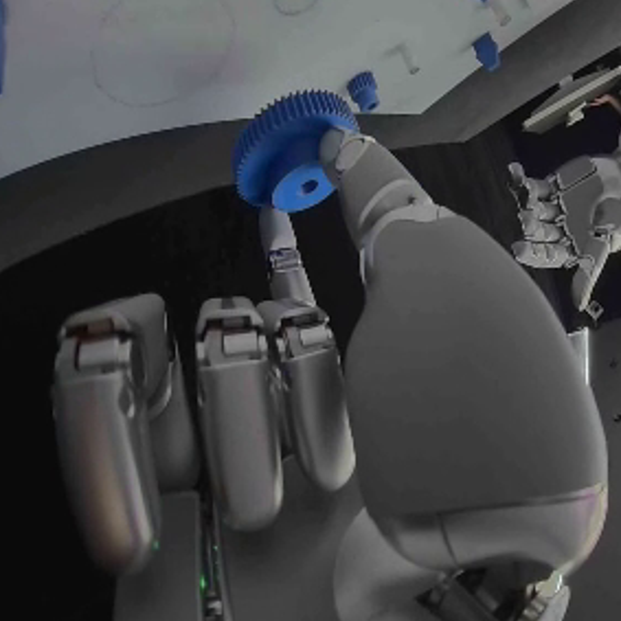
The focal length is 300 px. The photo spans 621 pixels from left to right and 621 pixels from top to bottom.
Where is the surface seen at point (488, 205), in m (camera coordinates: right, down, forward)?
(0.936, -0.440, 1.321)

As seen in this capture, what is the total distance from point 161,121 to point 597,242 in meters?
0.337

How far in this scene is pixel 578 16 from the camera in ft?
0.539

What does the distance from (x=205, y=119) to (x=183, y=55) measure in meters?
0.051

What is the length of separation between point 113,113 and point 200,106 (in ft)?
0.162

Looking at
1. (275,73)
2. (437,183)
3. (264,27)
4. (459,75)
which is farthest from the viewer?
(437,183)

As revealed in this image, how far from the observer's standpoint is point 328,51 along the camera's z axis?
0.481 feet

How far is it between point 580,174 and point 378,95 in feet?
0.734

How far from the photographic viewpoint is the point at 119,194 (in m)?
0.185

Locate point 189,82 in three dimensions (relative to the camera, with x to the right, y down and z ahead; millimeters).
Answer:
(-63, -87, 123)

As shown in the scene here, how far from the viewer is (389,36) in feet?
0.493

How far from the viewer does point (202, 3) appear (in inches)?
3.37

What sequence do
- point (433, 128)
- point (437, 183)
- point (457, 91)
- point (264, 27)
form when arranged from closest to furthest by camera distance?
1. point (264, 27)
2. point (457, 91)
3. point (433, 128)
4. point (437, 183)

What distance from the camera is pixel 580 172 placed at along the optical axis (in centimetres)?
20.2

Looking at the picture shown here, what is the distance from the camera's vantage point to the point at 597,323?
2.078m

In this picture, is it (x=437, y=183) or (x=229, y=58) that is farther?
(x=437, y=183)

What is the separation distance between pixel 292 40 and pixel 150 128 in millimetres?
86

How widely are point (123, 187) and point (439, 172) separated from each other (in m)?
1.078

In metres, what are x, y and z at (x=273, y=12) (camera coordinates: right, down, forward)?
(-0.021, -0.105, 0.105)

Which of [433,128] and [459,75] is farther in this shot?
[433,128]

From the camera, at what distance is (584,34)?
0.668ft

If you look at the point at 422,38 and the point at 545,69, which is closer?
the point at 422,38

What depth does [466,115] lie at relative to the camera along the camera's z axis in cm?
41.2
